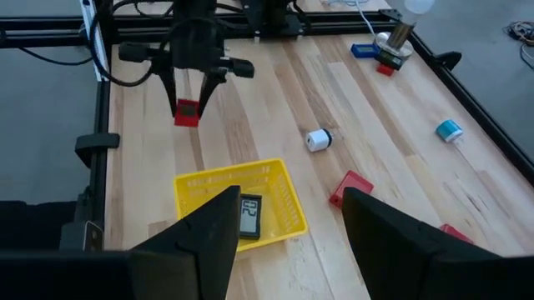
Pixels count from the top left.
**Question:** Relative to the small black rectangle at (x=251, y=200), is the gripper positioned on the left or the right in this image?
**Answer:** right

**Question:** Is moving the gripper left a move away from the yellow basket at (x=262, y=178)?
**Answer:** no

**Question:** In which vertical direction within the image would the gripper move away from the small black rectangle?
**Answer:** up

